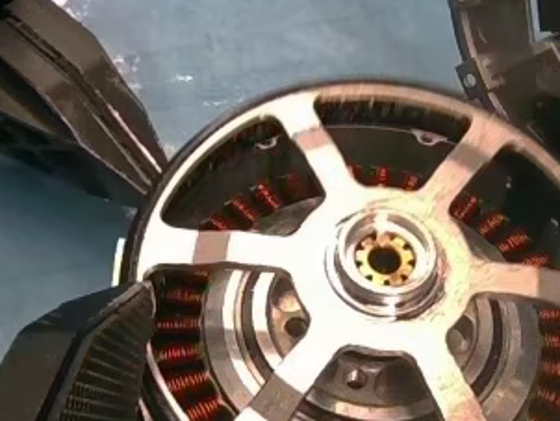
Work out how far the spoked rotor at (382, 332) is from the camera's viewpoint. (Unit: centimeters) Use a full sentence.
The camera's distance to the spoked rotor at (382, 332) comes out to 11.1cm.
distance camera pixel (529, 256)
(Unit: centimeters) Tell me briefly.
The depth at pixel (529, 256) is 13.3cm.
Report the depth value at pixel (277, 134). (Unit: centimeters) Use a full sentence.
Relative to the camera, pixel (277, 134) sits at a depth of 14.3cm.
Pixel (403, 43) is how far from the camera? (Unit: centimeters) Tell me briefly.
The distance from the camera to pixel (403, 43) is 22.5cm.
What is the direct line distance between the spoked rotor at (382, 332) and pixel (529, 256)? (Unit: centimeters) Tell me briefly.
The spoked rotor at (382, 332) and pixel (529, 256) are 3.8cm apart.
